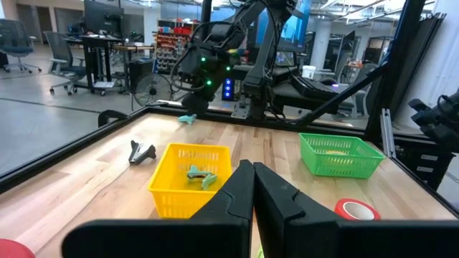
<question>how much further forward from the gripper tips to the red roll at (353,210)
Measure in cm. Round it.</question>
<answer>21 centimetres along the approach axis.</answer>
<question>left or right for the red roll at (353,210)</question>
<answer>Right, that's it.</answer>
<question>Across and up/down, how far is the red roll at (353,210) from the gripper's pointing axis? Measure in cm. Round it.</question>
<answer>The gripper should go 19 centimetres right and 19 centimetres down.</answer>
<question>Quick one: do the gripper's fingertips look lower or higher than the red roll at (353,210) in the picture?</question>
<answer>In the picture, the gripper's fingertips appear higher than the red roll at (353,210).</answer>
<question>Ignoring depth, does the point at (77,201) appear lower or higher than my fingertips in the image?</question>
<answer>The point at (77,201) is lower in the image.</answer>
